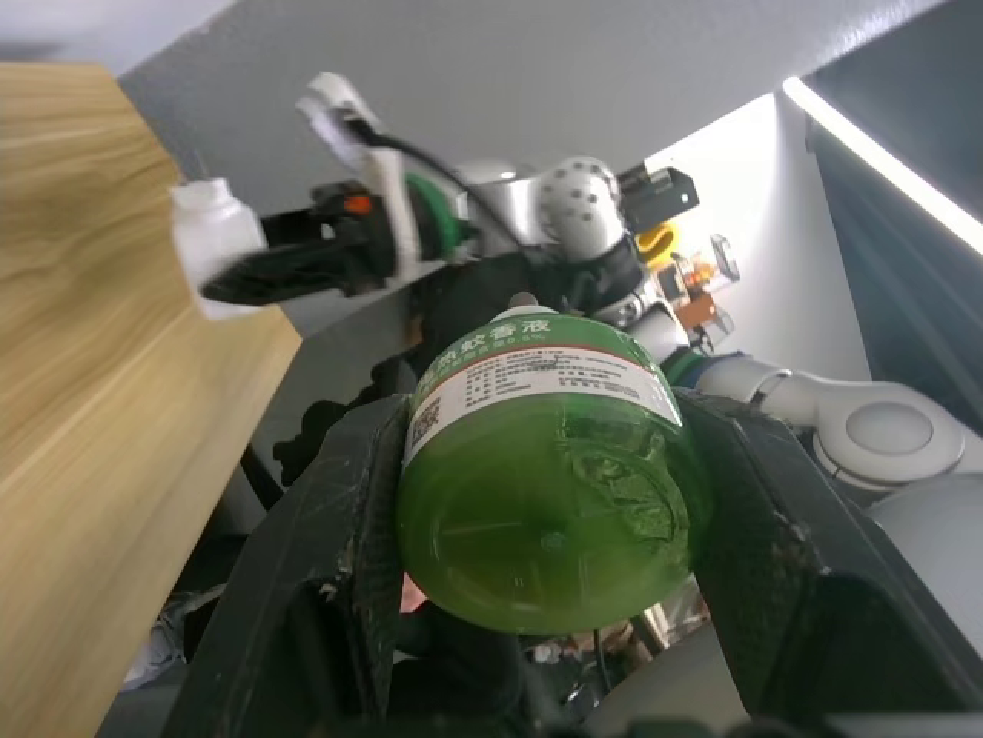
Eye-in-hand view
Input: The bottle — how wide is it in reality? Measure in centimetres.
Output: 3.9cm
